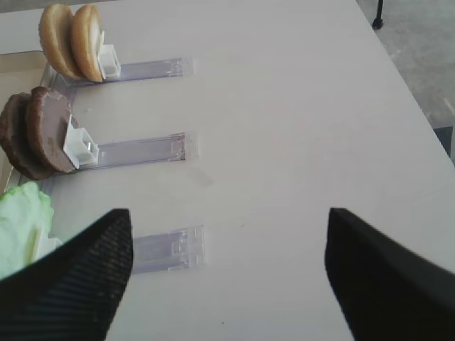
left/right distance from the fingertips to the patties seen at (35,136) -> Probably 17.5 cm to the left.
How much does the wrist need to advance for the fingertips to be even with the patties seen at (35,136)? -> It's 20.2 cm.
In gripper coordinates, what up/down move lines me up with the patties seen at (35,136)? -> It's 3.0 cm down in the gripper's frame.
